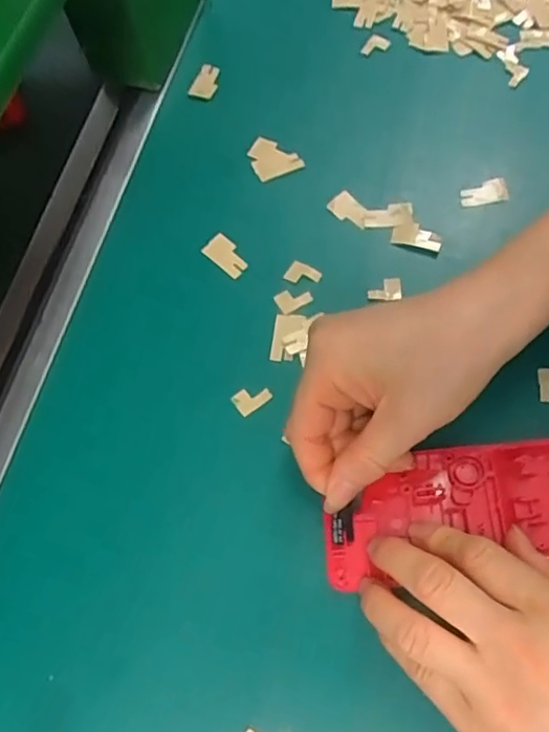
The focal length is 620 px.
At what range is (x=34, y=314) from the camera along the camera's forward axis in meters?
0.355

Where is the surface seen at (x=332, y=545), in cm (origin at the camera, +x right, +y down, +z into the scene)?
(2.7, 8.2, 27.0)

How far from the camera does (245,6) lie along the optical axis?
0.456m

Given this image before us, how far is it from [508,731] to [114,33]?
403mm

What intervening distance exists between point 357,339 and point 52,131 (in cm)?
28.6

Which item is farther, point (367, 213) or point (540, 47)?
point (540, 47)

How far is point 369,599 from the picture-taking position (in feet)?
0.802

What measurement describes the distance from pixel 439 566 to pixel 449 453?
74 mm

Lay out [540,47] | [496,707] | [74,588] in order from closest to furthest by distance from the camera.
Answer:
[496,707], [540,47], [74,588]

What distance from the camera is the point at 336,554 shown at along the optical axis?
10.57 inches

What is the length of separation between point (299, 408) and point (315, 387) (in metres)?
0.014

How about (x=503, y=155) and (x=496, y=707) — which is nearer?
(x=496, y=707)

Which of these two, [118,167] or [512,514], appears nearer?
[512,514]

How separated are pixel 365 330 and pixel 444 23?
10.54 inches

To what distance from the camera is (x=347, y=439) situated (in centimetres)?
27.6

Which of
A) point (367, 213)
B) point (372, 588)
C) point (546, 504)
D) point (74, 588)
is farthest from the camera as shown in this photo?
point (74, 588)

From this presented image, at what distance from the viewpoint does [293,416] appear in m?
0.266

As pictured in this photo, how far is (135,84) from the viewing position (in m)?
0.412

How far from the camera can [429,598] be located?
0.220m

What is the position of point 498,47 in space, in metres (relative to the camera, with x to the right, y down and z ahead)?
(0.140, -0.193, 0.407)

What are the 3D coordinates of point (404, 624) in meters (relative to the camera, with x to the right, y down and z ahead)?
(0.050, 0.099, 0.221)

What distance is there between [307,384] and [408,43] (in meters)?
0.271

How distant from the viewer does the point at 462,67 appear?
0.415m
